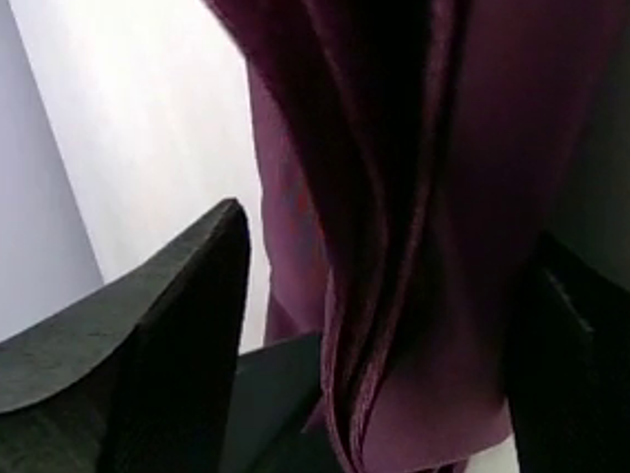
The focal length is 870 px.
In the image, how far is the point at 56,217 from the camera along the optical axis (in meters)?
0.73

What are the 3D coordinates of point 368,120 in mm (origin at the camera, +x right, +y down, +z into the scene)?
(6, -14, 101)

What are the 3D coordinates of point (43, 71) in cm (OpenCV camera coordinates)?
(-19.3, -11.8, 62.3)

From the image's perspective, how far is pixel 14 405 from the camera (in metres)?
0.07

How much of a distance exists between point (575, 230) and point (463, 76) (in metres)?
0.04

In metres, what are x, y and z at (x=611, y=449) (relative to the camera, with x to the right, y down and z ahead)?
(0.026, 0.019, 0.077)

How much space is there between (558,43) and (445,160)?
0.063 feet

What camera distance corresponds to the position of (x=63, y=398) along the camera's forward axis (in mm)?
74

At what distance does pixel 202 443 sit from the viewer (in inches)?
4.65

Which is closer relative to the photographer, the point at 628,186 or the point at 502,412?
the point at 628,186

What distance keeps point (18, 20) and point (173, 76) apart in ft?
1.31

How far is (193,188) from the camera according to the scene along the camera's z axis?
340 millimetres

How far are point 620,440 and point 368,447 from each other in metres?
0.07

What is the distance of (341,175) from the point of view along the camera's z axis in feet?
0.35

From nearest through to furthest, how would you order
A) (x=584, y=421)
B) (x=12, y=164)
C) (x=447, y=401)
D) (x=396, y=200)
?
(x=584, y=421) < (x=396, y=200) < (x=447, y=401) < (x=12, y=164)

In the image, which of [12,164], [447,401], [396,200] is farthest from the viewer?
[12,164]

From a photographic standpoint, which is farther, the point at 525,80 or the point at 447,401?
the point at 447,401

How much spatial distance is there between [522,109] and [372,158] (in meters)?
0.02

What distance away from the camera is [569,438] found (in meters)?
0.10

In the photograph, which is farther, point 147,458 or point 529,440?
point 529,440

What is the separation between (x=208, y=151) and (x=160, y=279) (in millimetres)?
195

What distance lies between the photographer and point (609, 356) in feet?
0.28

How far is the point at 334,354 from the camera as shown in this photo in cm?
12.7
